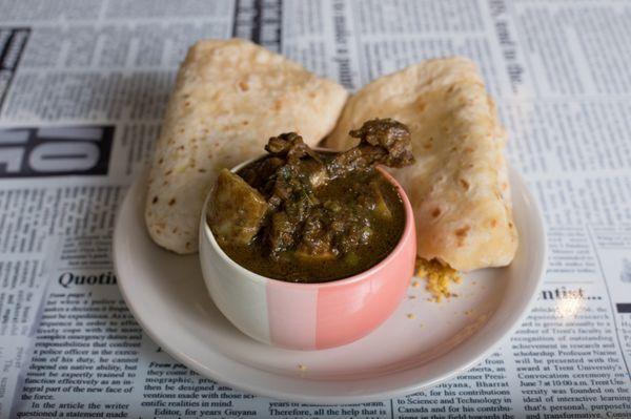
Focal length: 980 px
> For my depth test, please say which of the chicken piece located at (x=375, y=147) and the point at (x=589, y=187) is the farther object.
point at (x=589, y=187)
> Is the pink and white bowl located at (x=308, y=299) in front of the roti flatbread located at (x=445, y=159), as seen from the camera? (yes/no)
yes
> How far back from the lens is the white plate located at (x=338, y=369)? In millimeters, please. Roughly is fine.
528
> Is the distance from the camera to the point at (x=324, y=222) smaller than the distance from the camera to the point at (x=548, y=296)? (yes/no)
yes
> what depth is the point at (x=239, y=57) at
In millimeters, please. Roughly is fine.
651
